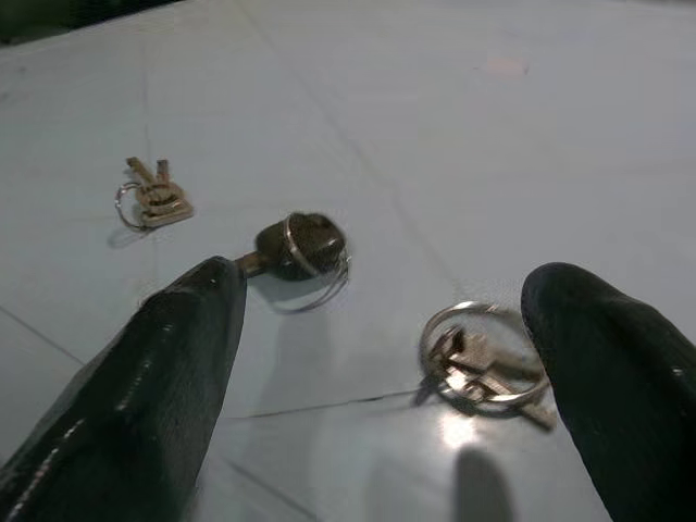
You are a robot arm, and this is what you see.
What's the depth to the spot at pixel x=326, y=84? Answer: 0.297 m
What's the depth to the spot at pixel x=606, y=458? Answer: 0.074 m
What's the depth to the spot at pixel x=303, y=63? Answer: 0.328 m
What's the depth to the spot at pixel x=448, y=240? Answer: 0.174 m
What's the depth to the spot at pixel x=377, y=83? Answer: 0.301 m
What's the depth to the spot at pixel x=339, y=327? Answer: 0.142 m
